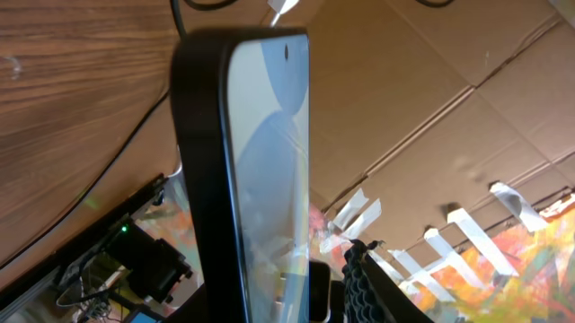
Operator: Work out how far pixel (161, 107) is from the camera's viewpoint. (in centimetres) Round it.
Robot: about 36 cm
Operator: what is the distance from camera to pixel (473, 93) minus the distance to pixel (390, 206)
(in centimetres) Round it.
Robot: about -22 cm
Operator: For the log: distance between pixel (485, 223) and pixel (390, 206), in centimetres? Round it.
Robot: about 30 cm
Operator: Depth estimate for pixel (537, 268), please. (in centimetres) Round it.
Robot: about 95 cm
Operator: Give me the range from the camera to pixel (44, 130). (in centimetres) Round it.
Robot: about 21 cm
